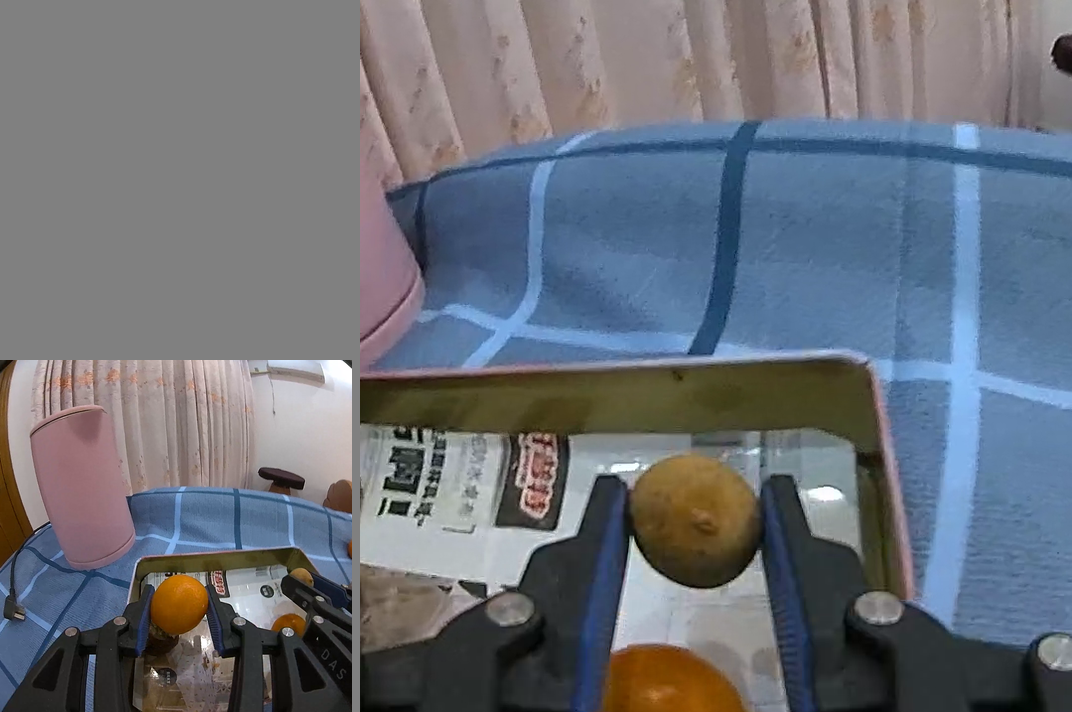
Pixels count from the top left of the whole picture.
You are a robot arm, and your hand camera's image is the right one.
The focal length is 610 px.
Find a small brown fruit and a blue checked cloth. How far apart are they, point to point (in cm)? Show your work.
Small brown fruit: pixel (695, 522), depth: about 10.7 cm
Blue checked cloth: pixel (1005, 279), depth: about 22.1 cm
Difference in the image plane: about 14.0 cm
Depth difference = 22.1 - 10.7 = 11.4 cm
Distance = sqrt(difference in the image plane^2 + depth difference^2) = sqrt(14.0^2 + 11.4^2) = 18.1 cm
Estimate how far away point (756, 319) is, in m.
0.254
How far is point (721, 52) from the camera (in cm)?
115.0
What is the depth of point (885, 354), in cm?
22.5
